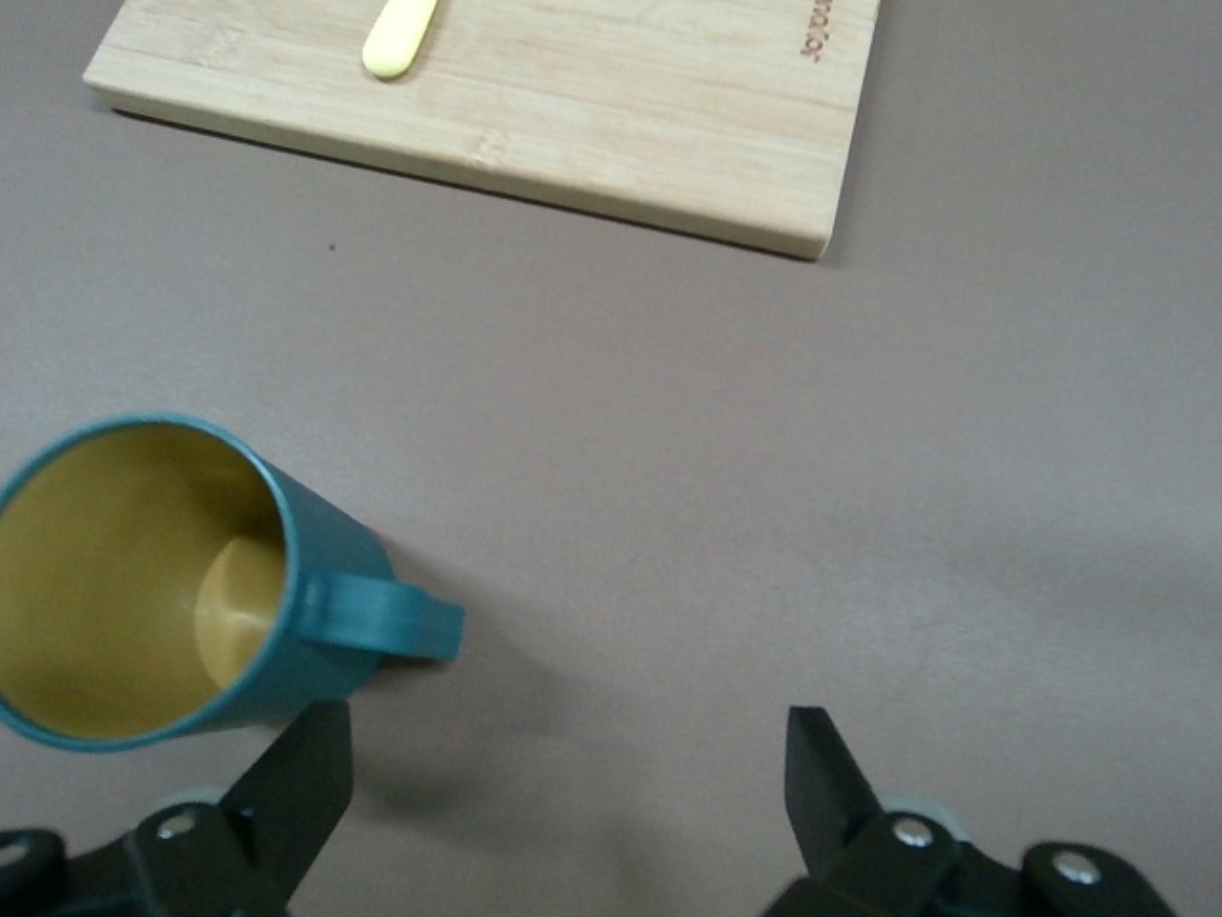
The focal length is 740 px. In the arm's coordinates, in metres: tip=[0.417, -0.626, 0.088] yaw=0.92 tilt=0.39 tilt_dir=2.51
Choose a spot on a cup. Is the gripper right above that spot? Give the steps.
Cup: at (188, 591)
Spot straight below the gripper: (591, 728)
Gap right in the image ≈ -0.137 m
Gap up in the image ≈ 0.046 m
Image right, in the arm's axes = (cos(yaw), sin(yaw)) = (cos(0.92), sin(0.92)) = (0.606, 0.796)
Image up, in the arm's axes = (-sin(yaw), cos(yaw)) = (-0.796, 0.606)
Move = gap right * image right + gap up * image up = -0.137 * (0.606, 0.796) + 0.046 * (-0.796, 0.606) = (-0.120, -0.081) m
Target = tip + move = (0.417, -0.626) + (-0.120, -0.081) = (0.297, -0.707) m
Distance to move = sqrt((-0.120)^2 + (-0.081)^2) = 0.145 m
Lined up (within 0.02 m)? 0.145 >= 0.02, so no
